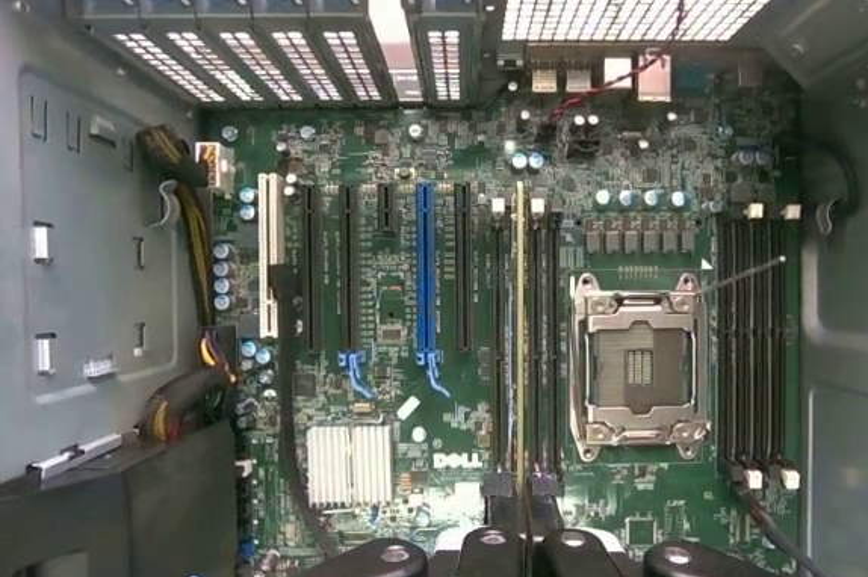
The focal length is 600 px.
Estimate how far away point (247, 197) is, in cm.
31.5
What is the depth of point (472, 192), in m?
0.326
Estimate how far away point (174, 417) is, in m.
0.255
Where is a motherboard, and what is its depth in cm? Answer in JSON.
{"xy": [563, 298], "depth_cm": 32.7}
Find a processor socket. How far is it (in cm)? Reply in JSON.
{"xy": [637, 349], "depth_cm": 32.6}
